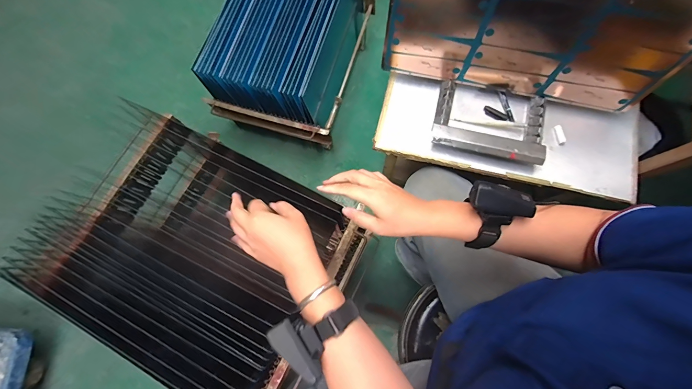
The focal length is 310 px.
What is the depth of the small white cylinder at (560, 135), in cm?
56.8
